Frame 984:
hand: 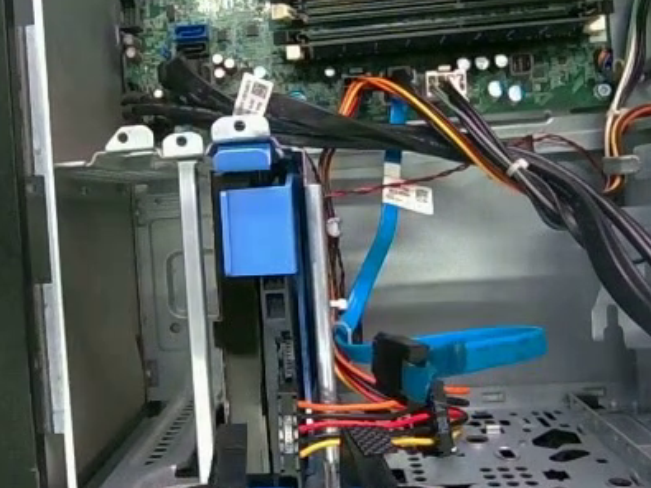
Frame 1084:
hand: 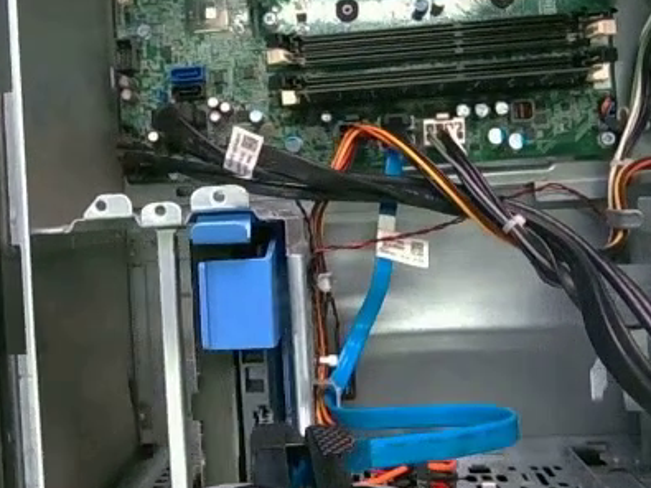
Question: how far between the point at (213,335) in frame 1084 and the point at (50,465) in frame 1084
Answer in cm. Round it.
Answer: 9

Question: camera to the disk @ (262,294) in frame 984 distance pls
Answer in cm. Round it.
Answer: 20

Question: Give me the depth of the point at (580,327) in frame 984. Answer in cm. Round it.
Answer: 36

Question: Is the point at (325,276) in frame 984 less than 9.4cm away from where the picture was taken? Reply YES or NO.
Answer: NO

